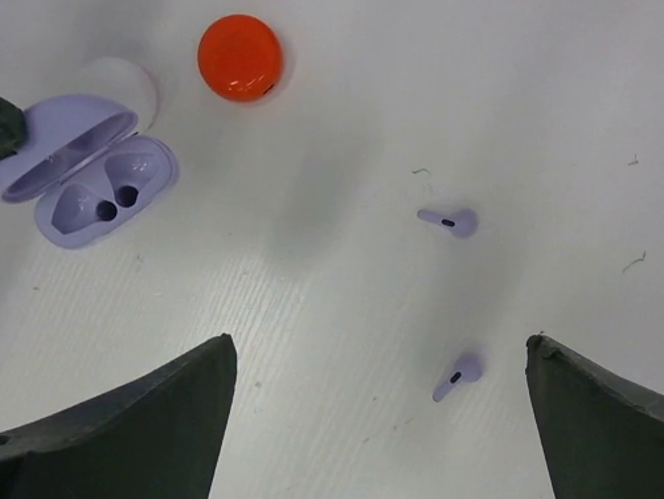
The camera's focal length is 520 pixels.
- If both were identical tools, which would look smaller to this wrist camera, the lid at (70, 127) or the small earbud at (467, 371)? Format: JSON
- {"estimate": "the small earbud"}
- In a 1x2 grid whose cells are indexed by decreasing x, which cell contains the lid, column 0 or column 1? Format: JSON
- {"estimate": "column 1"}
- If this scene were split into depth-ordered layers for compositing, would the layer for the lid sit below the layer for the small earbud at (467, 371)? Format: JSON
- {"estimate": "no"}
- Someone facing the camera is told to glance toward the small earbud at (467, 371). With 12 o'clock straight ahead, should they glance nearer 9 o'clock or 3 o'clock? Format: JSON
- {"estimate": "9 o'clock"}
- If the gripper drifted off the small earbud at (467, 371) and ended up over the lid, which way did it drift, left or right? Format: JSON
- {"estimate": "left"}
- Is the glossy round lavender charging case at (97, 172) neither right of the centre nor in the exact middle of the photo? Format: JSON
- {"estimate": "yes"}
